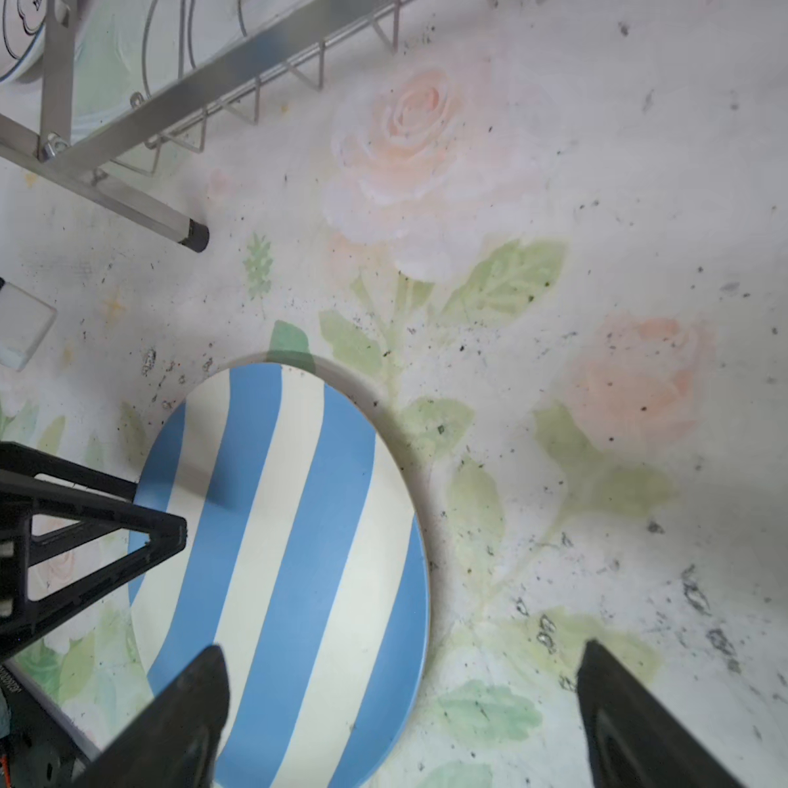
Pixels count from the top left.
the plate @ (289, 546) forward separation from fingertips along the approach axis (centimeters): 11
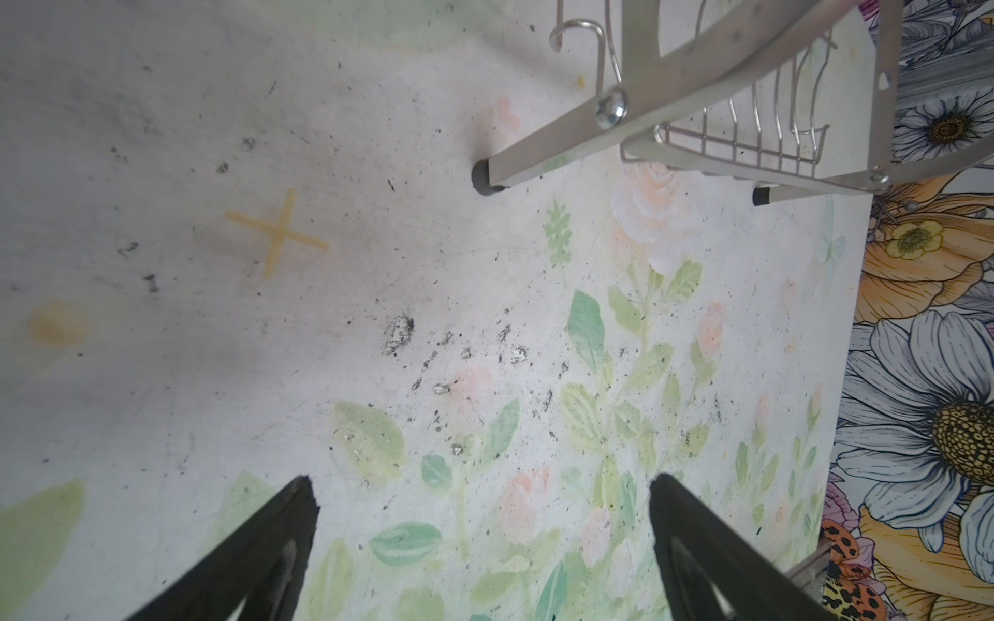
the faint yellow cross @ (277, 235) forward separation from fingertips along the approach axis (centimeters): 6
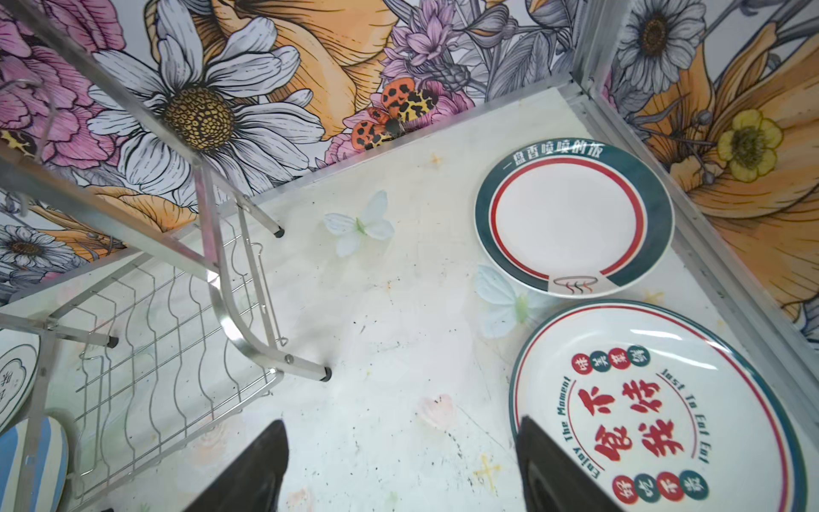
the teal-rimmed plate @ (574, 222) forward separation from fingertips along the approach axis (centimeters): 27
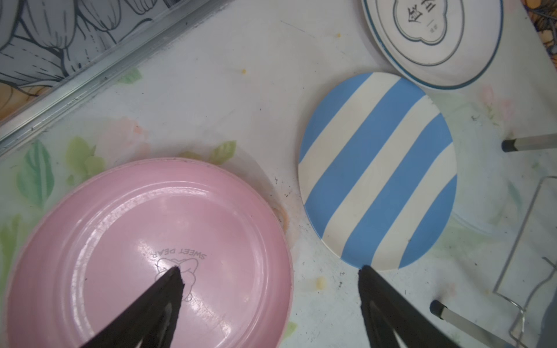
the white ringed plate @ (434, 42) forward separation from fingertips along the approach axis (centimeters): 22
